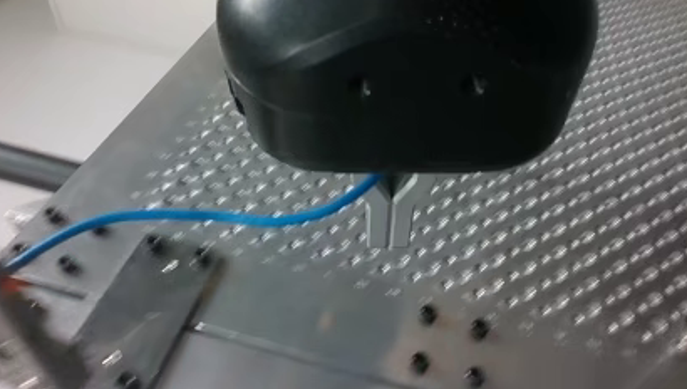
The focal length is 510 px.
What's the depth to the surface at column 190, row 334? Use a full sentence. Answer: The distance between the lens and the surface at column 190, row 334 is 27.8 centimetres.
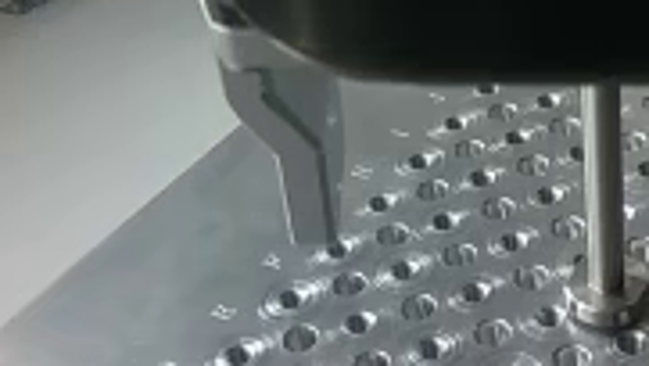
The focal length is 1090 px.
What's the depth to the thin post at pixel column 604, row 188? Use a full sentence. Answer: The distance between the lens and the thin post at pixel column 604, row 188 is 22.3 centimetres.
